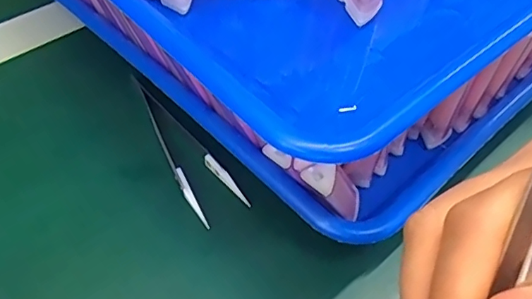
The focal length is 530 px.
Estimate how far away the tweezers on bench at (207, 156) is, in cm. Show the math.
Opposite edges: (136, 79), (250, 207)
True size ≈ 10.1 cm
Size in the image = √((250 - 136)² + (207 - 79)²) = 171 px
Depth = focal length · true size / size in the image = 530 · 10.1 / 171 = 31.3 cm
